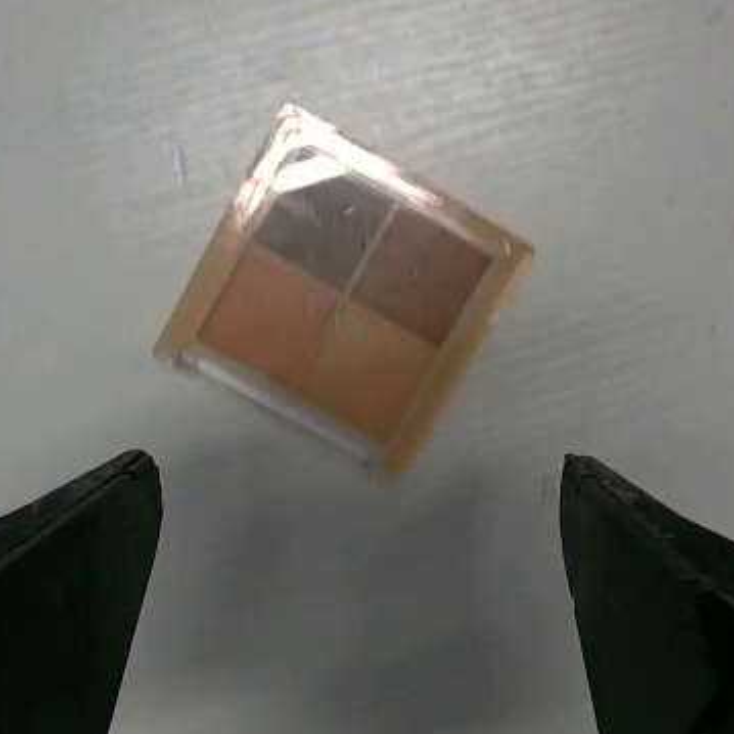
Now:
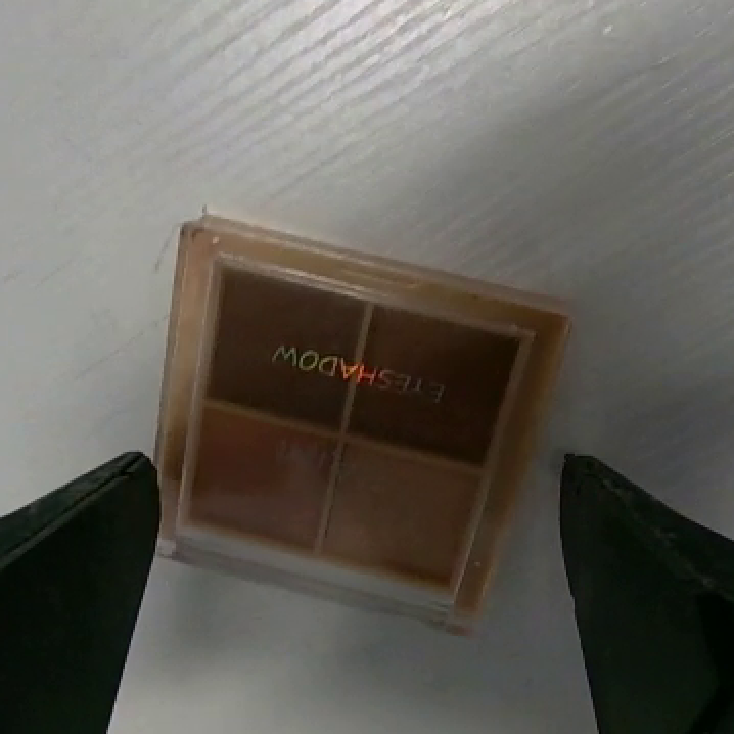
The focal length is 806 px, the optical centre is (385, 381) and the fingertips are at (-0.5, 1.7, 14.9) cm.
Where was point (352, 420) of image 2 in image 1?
[356, 288]
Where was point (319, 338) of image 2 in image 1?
[353, 217]
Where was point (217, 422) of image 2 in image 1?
[254, 264]
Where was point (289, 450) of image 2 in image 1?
[302, 298]
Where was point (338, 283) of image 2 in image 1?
[379, 182]
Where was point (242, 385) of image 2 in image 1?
[283, 238]
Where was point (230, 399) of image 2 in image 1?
[269, 248]
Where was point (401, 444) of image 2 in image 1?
[387, 315]
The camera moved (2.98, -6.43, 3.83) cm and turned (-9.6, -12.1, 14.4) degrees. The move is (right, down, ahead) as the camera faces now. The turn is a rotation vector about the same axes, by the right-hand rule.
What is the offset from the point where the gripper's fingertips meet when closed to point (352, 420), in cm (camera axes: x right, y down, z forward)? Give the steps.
Match in image 1: (356, 288)
Lens distortion: small
With the camera's turn undone = (356, 288) rotated by (9.6, 12.1, -14.4) degrees = (487, 135)
Parallax in y = 135 − 420 = -285 px
Pixels from centre = 135 − 381 = -246 px
Depth = (focal length × move down − pixels from centre × move ahead) / parallax = (806 × (-6.43) − (-246) × 3.83) / (-285) = (-5182.58 − (-942.18)) / (-285) = -4240.4 / (-285) = 14.9 cm
Right of the camera = (x − centre x) × depth / focal length = (352 − 385) × 14.9 / 806 = -0.6 cm
Down from the camera = (y − centre y) × depth / focal length = (420 − 381) × 14.9 / 806 = 0.7 cm
From the fingertips = (right, down, depth) − fingertips = (-0.6, 0.7, 14.9) − (-0.5, 1.7, 14.9) = (-0.1, -1.0, 0.0) cm
Between the fingers? maybe
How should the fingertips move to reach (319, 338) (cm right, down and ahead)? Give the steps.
Match in image 1: (353, 217)
Lens distortion: small
With the camera's turn undone = (353, 217) rotated by (9.6, 12.1, -14.4) degrees = (466, 61)
Parallax in y = 61 − 338 = -277 px
Pixels from centre = 61 − 381 = -320 px
Depth = (focal length × move down − pixels from centre × move ahead) / parallax = (806 × (-6.43) − (-320) × 3.83) / (-277) = (-5182.58 − (-1225.6)) / (-277) = -3956.98 / (-277) = 14.3 cm
Right of the camera = (x − centre x) × depth / focal length = (319 − 385) × 14.3 / 806 = -1.2 cm
Down from the camera = (y − centre y) × depth / focal length = (338 − 381) × 14.3 / 806 = -0.8 cm
From the fingertips = (right, down, depth) − fingertips = (-1.2, -0.8, 14.3) − (-0.5, 1.7, 14.9) = (-0.7, -2.5, -0.6) cm
Between the fingers? no
